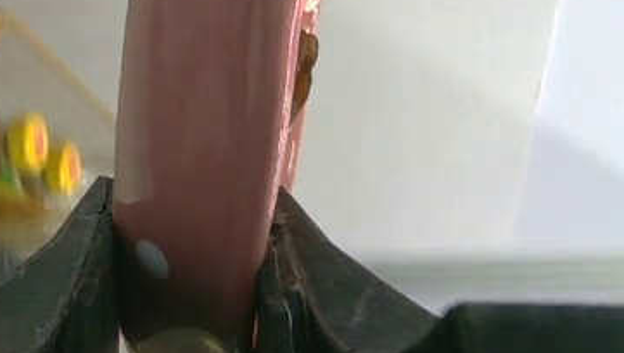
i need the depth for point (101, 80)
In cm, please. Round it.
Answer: 70 centimetres
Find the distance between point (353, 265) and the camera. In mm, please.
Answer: 99 millimetres
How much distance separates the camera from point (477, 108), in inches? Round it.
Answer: 29 inches
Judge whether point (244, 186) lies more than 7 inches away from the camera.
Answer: No
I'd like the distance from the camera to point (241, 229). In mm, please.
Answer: 105 millimetres
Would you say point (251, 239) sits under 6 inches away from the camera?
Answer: Yes
